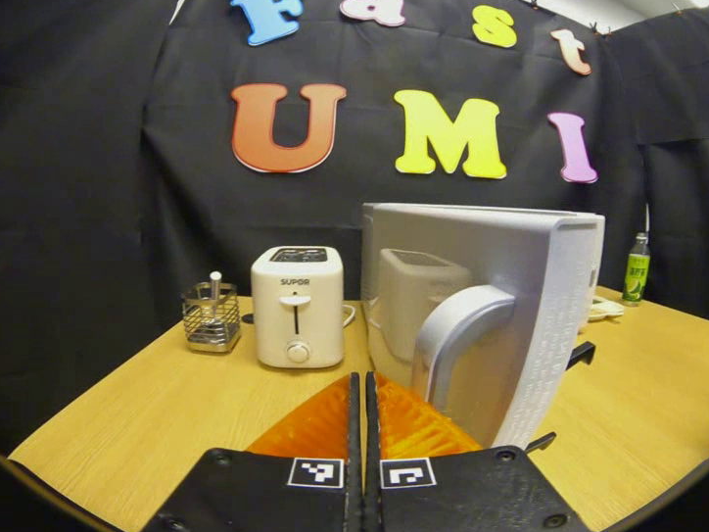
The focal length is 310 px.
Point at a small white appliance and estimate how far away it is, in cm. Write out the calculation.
Position in the image: (297, 272)
Edge pixels: (253, 307), (342, 307)
Apparent span = 342 - 253 = 89 px
True span: about 11.0 cm
Distance from the camera = focal length * true span / apparent span = 310 * 11.0 / 89 = 38.3 cm
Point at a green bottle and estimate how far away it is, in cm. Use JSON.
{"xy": [636, 277], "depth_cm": 55.1}
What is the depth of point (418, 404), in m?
0.109
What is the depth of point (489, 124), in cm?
84.4
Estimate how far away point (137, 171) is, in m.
0.609
